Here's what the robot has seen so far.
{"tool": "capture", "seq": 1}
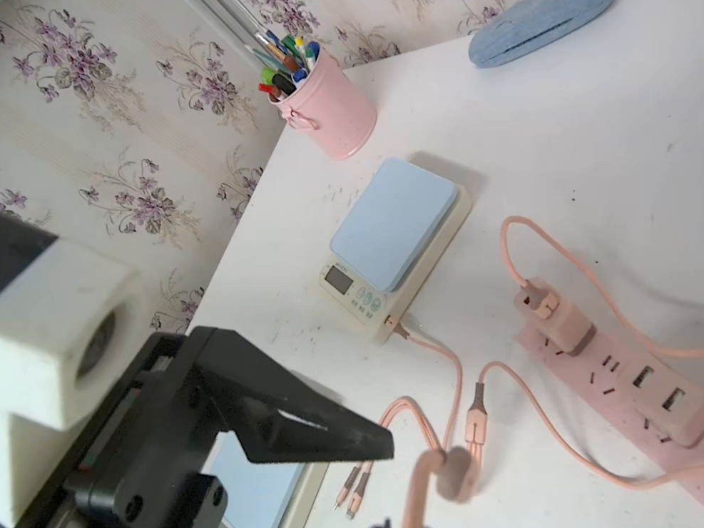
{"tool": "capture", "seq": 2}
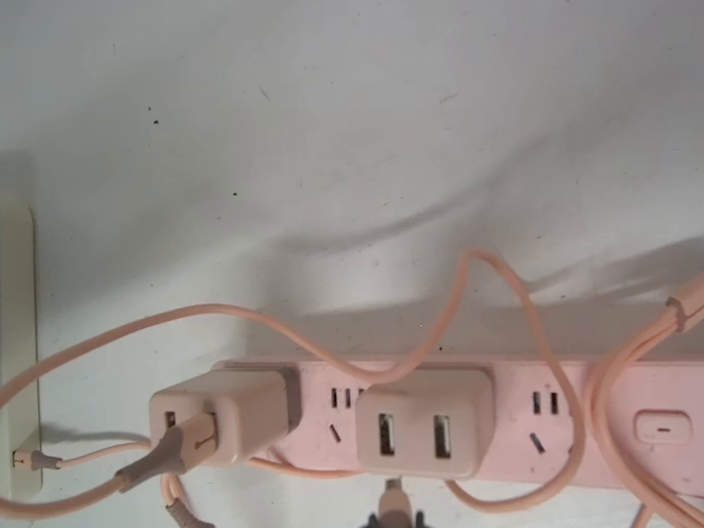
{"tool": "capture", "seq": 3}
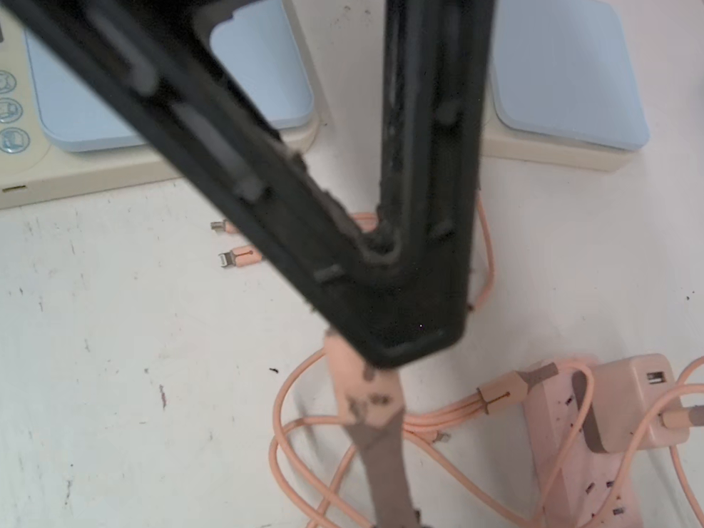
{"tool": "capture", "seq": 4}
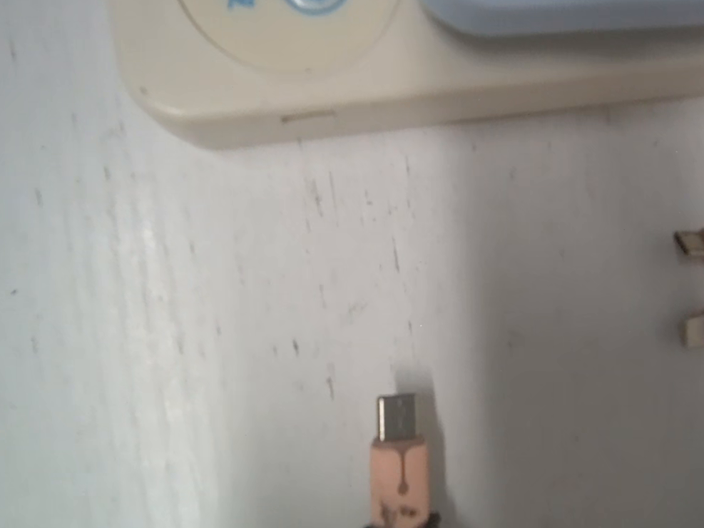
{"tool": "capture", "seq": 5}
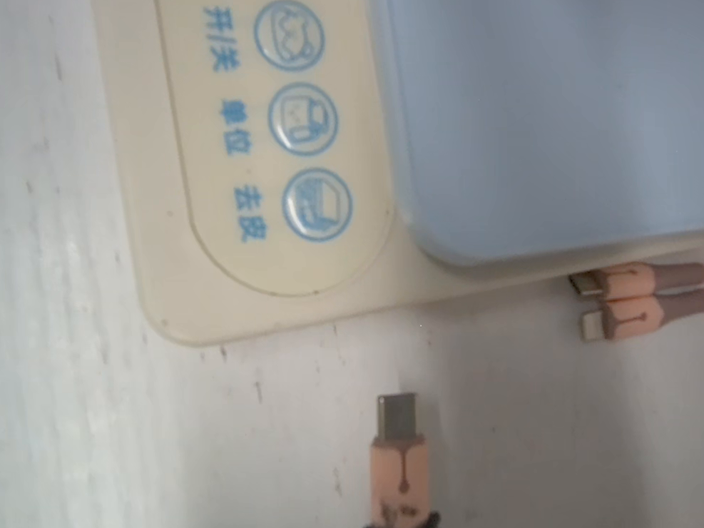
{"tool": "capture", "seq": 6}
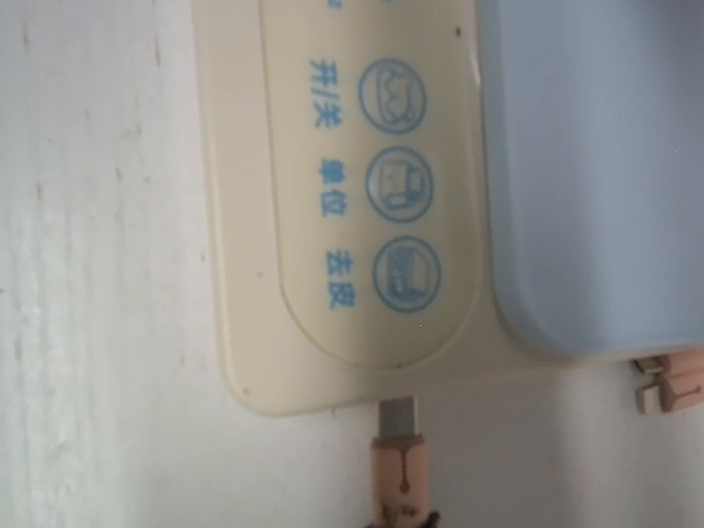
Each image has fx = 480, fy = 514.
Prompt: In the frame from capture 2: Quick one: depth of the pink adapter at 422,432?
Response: Maybe 146 mm.

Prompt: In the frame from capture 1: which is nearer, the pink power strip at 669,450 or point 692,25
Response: Closer: the pink power strip at 669,450

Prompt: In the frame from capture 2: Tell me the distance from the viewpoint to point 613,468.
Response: It's about 160 mm away.

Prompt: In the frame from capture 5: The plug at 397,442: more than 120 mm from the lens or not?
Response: nope

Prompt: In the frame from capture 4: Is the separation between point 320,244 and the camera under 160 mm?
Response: yep

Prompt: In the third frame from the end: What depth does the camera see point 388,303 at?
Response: 99 mm from the camera.

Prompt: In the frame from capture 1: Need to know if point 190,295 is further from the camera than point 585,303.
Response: yep

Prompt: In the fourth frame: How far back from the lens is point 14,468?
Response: Maybe 98 mm.

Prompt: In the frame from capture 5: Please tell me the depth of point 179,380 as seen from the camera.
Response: Roughly 103 mm from the viewpoint.

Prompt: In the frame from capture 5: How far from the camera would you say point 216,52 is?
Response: Maybe 90 mm.

